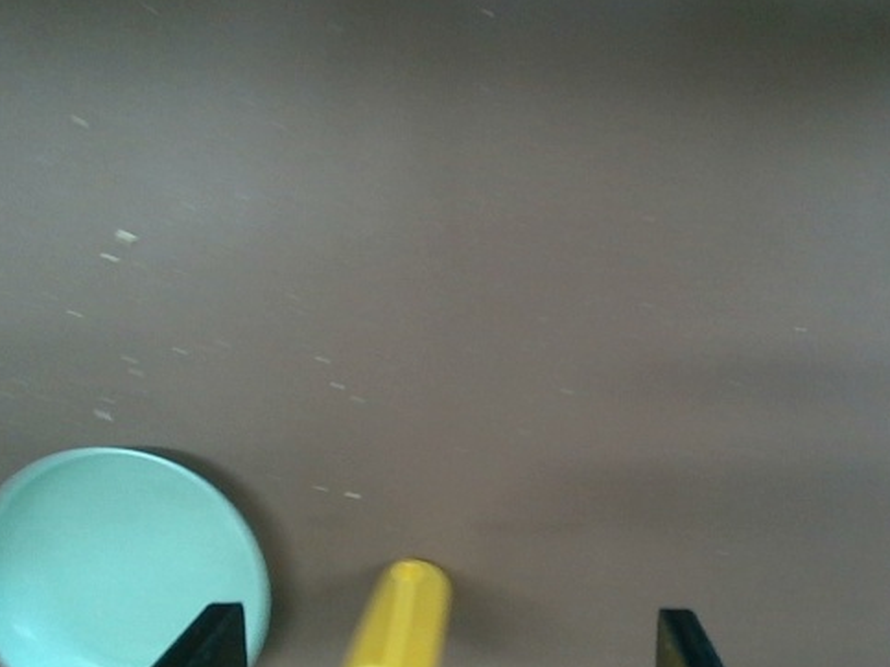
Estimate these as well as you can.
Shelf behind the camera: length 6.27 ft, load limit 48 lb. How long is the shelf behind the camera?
The shelf behind the camera is 6.27 ft long.
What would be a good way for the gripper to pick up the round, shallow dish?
Pinch it by the rim.
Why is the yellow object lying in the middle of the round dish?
The yellow object isn't in the dish; it's on the surface to the right of it.
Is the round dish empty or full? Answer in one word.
Empty
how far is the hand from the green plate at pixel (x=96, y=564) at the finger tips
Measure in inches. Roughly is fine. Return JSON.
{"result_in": 17}
